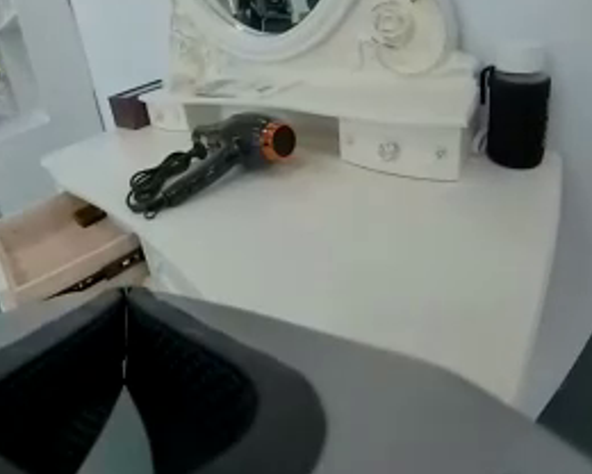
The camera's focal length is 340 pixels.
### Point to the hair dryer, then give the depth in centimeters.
x=235, y=144, 51.0 cm

